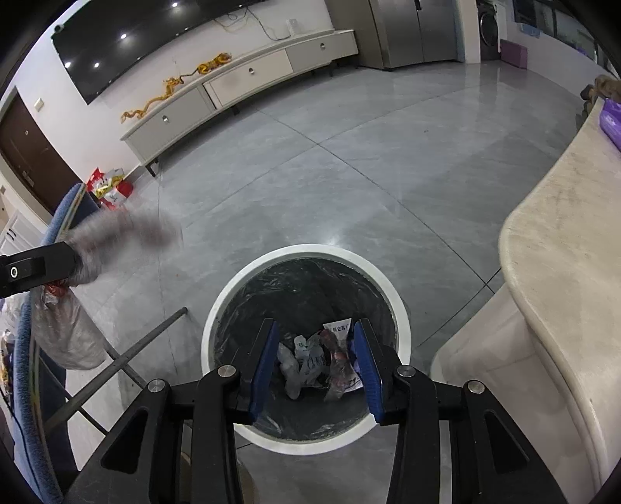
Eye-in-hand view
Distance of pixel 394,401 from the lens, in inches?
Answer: I'd estimate 2.6 inches.
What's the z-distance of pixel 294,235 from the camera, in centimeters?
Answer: Roughly 67.3 centimeters.
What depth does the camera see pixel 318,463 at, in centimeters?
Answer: Pixel 318,463 sits about 36.2 centimeters away.
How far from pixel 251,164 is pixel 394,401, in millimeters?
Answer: Roughly 1044 millimeters in a straight line.
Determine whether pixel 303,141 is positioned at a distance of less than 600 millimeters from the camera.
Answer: no
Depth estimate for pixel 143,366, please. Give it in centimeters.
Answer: I'd estimate 58.0 centimeters.
